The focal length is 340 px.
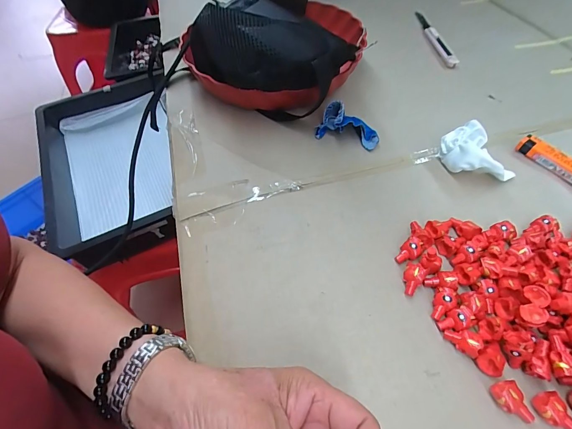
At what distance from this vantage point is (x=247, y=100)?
402 mm

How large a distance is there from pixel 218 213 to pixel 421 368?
0.723 feet

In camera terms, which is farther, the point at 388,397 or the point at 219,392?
the point at 388,397

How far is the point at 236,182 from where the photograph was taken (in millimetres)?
349

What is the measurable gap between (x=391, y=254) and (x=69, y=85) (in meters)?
1.33

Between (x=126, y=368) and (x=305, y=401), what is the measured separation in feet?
0.38

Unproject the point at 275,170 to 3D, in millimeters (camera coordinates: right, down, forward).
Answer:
(-11, -47, 358)

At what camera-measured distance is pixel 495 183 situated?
0.34 m

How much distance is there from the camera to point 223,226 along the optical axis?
1.070ft

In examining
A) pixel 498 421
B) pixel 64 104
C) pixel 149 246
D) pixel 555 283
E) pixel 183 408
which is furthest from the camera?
pixel 64 104

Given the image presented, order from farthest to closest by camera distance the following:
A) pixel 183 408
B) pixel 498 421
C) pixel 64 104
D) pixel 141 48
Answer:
pixel 141 48, pixel 64 104, pixel 498 421, pixel 183 408

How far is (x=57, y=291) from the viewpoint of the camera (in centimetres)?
26.7

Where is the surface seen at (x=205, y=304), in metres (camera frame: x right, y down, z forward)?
(-0.067, 0.075, 0.281)

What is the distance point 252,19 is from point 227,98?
9.3cm

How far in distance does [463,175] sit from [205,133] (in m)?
0.29

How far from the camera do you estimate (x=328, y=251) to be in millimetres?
298

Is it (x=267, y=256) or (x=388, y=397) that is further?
(x=267, y=256)

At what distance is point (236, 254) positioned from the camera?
30.5 centimetres

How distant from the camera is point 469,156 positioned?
0.32 meters

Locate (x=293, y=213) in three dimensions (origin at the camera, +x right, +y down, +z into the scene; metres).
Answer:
(0.007, -0.001, 0.325)

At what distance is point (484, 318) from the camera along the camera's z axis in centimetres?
24.4

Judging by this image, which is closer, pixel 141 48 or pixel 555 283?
pixel 555 283

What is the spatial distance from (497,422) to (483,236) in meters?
0.14
